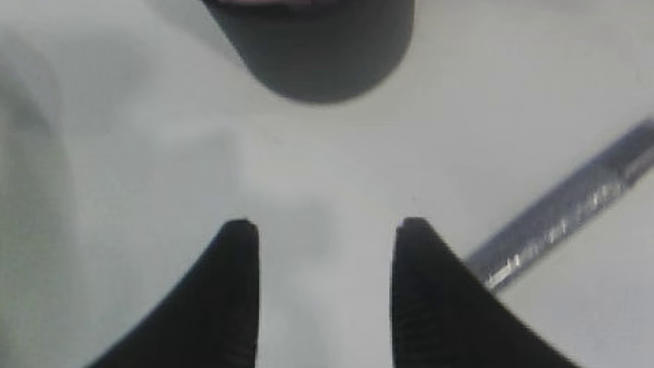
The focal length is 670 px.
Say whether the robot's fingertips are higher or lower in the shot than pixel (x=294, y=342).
higher
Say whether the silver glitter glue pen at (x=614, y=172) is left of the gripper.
nope
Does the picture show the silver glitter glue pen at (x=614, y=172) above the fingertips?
yep
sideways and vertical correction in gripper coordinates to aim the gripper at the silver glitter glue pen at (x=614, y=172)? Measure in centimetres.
right: 11.4, down: 5.2
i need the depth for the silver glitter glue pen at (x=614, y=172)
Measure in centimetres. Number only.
26.3
